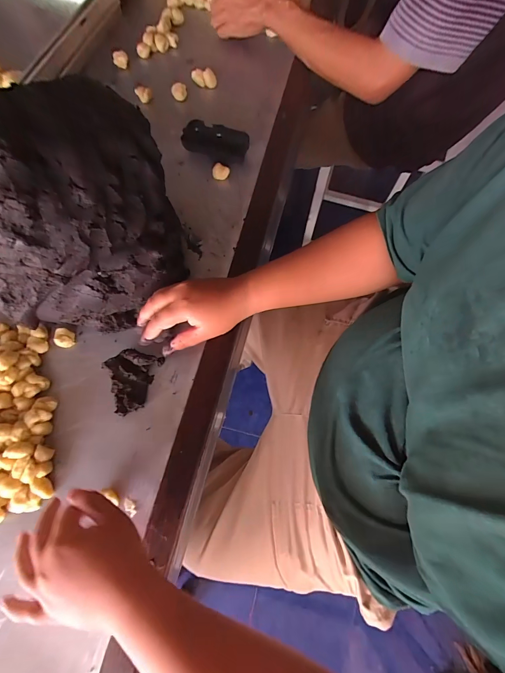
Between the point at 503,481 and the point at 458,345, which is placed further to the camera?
the point at 458,345

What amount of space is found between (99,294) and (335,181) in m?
1.102

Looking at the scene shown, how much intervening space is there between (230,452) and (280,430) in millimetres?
178

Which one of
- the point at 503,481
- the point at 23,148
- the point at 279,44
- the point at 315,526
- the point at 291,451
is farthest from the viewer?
the point at 279,44

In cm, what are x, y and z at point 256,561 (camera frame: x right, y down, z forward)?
(0.5, 33.8, 45.1)

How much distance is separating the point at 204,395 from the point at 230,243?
238mm

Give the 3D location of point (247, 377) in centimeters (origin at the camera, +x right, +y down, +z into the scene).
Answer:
(-2.0, 14.5, 106.3)

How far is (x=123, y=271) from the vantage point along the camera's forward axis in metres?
0.379

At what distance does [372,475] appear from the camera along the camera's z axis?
295 millimetres

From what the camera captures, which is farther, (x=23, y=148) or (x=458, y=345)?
(x=23, y=148)

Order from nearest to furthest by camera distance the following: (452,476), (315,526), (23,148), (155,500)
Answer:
(452,476), (23,148), (155,500), (315,526)

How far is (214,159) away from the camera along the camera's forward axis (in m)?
0.516

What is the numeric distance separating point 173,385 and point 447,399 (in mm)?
316

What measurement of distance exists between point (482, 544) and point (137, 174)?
42.9 cm

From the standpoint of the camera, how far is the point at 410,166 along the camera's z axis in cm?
77.9

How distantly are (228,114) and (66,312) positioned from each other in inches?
20.64

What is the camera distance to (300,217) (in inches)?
42.18

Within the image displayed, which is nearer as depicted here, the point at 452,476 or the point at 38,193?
the point at 452,476

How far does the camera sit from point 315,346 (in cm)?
50.1

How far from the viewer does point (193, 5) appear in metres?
0.672

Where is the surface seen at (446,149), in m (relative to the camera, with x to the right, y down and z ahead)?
(0.439, -0.422, 0.722)

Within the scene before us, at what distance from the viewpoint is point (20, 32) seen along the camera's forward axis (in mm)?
693

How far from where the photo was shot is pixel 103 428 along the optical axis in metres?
0.400
